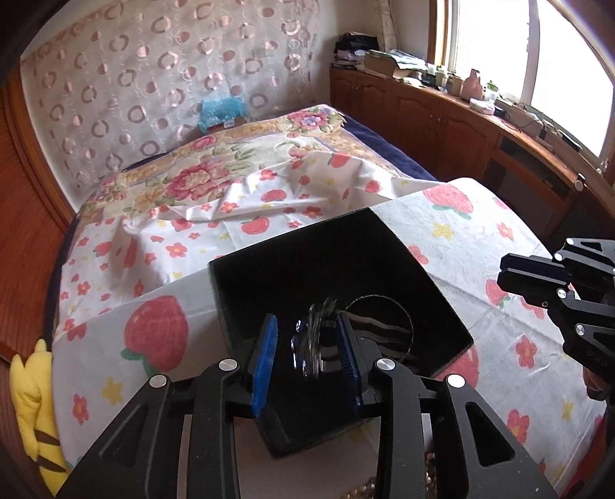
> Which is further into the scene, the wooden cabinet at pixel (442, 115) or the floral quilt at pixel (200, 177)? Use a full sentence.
For the wooden cabinet at pixel (442, 115) versus the floral quilt at pixel (200, 177), the deeper object is the wooden cabinet.
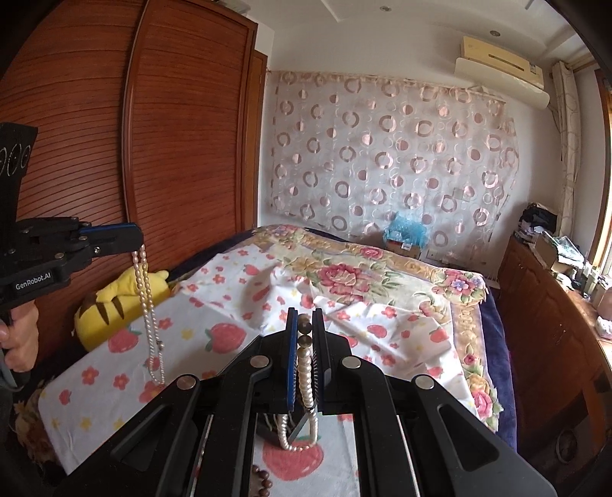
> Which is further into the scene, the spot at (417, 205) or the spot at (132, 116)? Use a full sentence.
For the spot at (417, 205) versus the spot at (132, 116), the deeper object is the spot at (417, 205).
